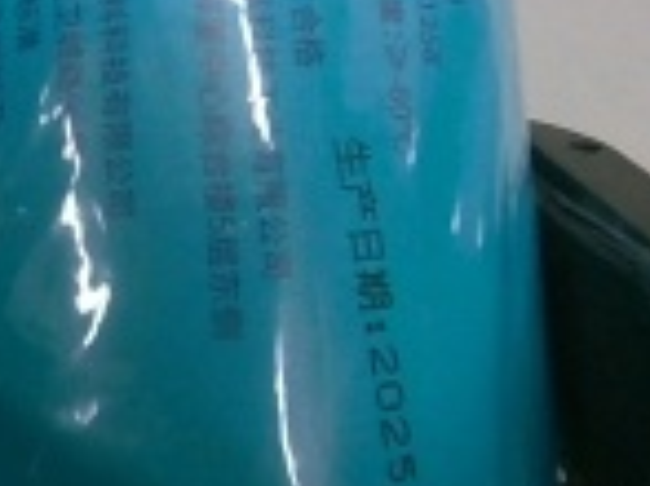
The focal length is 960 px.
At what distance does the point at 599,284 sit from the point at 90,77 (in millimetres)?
44

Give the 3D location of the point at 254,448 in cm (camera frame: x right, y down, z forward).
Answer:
(-0.5, 1.4, 6.9)

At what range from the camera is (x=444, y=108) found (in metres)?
0.07

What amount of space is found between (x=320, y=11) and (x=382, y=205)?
15mm

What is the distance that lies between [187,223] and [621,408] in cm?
3.8

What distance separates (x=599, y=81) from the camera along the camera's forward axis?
17.2 centimetres

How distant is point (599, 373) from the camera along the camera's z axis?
0.09 meters

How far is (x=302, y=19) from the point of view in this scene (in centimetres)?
7.1

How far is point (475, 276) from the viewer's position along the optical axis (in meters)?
0.08

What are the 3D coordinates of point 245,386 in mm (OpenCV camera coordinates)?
(-6, 10, 69)

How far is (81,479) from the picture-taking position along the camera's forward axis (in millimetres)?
69

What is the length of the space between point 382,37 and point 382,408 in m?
0.03

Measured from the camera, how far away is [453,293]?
0.246ft

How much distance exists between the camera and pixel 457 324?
0.245ft

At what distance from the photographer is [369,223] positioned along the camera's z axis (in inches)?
2.85

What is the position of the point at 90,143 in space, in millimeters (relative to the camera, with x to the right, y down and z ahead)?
(-17, -7, 69)

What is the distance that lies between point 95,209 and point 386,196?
21 mm
